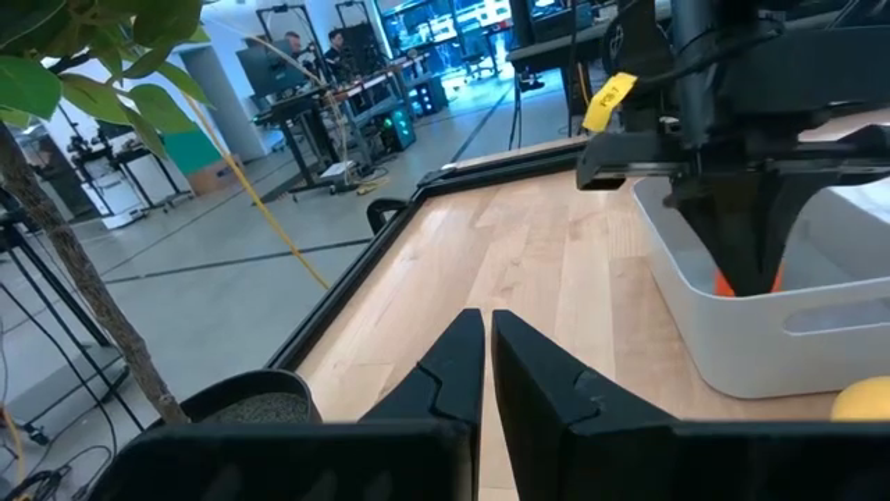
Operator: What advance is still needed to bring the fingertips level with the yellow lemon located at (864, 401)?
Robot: 2.9 in
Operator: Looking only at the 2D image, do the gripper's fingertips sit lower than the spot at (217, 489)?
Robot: no
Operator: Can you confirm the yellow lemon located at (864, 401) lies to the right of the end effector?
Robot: yes
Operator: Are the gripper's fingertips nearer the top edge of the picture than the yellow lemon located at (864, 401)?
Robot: yes
